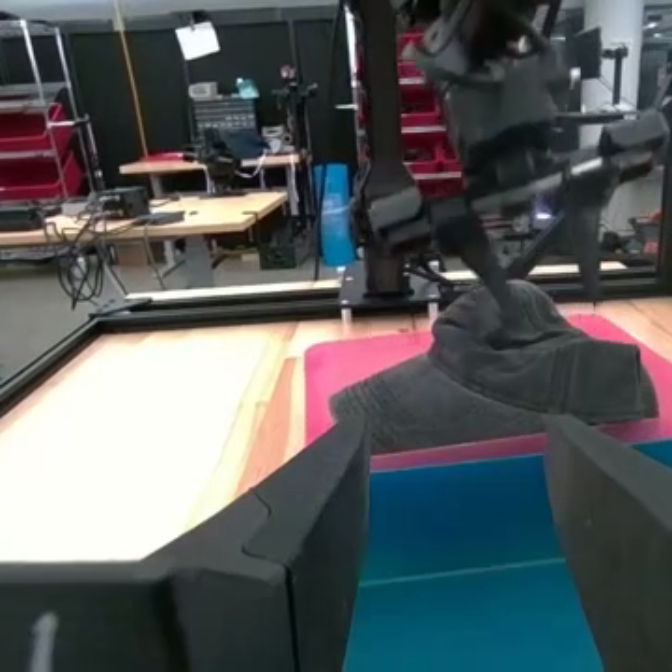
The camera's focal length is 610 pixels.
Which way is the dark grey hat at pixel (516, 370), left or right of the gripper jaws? right
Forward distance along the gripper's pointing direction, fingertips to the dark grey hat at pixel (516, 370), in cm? 24.7 centimetres
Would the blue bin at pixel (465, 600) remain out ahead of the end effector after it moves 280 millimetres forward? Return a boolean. false
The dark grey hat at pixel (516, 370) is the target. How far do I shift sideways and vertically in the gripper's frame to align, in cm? right by 5.6 centimetres / down by 8.8 centimetres
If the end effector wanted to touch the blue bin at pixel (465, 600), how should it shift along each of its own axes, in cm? right by 2.0 centimetres / down by 17.8 centimetres / forward by 15.3 centimetres
